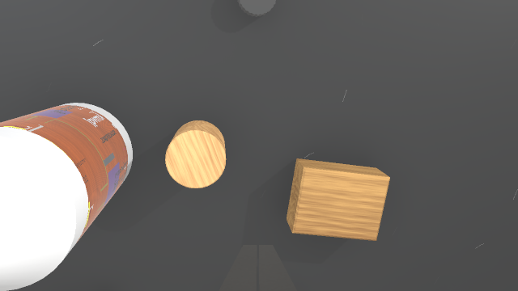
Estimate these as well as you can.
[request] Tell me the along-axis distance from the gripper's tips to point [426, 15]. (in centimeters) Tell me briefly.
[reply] About 15.4 cm, forward only.
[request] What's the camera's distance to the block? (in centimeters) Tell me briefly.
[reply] Roughly 26.7 cm from the viewpoint.
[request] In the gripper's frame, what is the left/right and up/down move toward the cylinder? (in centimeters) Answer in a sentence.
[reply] Adjust 3.7 cm left and 1.9 cm up.
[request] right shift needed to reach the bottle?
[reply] No.
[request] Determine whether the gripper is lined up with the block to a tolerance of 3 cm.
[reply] No.
